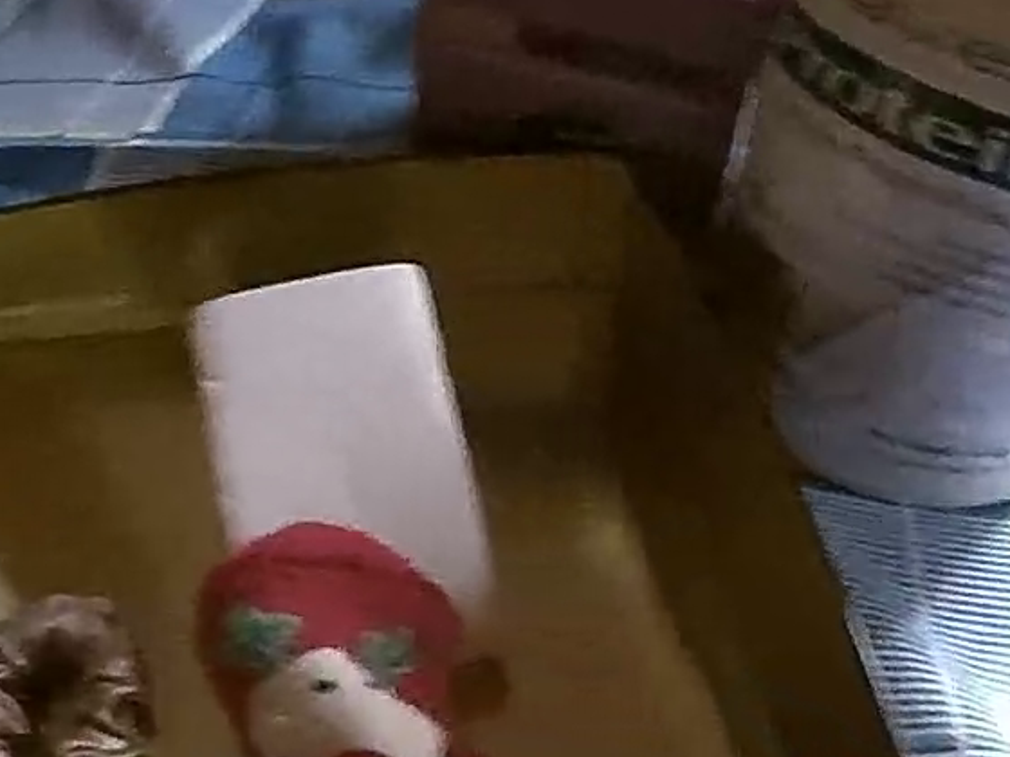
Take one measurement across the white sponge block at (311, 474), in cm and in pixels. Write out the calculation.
Real size: about 5.9 cm
Edge pixels: (218, 493), (465, 443)
Size in pixels = sqrt((465 - 218)^2 + (493 - 443)^2) = 252 px
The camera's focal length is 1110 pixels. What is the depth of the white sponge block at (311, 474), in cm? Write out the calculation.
Depth = focal length * real size / size in pixels = 1110 * 5.9 / 252 = 26.0 cm
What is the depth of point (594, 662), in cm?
26.0
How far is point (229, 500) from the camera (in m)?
0.238
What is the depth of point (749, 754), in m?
0.245
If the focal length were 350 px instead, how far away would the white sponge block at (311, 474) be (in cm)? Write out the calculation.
Depth = focal length * real size / size in pixels = 350 * 5.9 / 252 = 8.2 cm
